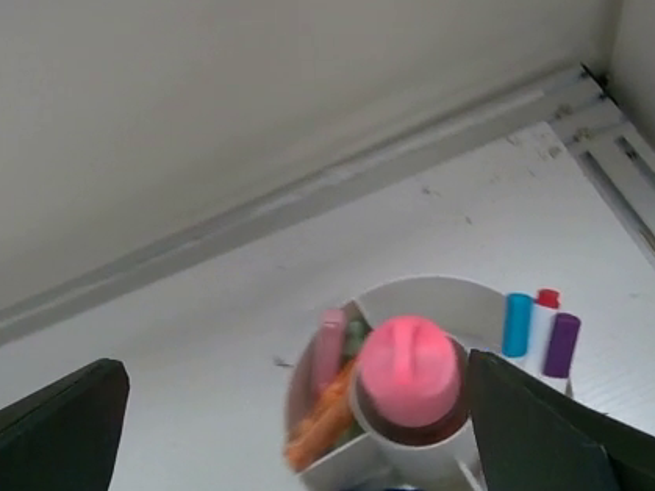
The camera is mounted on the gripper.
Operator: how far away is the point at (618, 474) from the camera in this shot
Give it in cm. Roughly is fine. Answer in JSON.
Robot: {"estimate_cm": 8}
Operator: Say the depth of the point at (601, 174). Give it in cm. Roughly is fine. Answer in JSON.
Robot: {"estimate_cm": 48}
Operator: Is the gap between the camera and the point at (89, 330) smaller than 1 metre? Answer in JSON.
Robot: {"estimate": true}
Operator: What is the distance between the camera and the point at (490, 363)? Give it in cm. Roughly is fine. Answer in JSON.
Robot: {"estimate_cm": 13}
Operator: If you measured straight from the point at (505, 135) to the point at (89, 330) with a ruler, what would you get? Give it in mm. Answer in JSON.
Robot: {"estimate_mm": 379}
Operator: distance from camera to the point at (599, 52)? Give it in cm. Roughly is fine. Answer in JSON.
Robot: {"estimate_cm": 53}
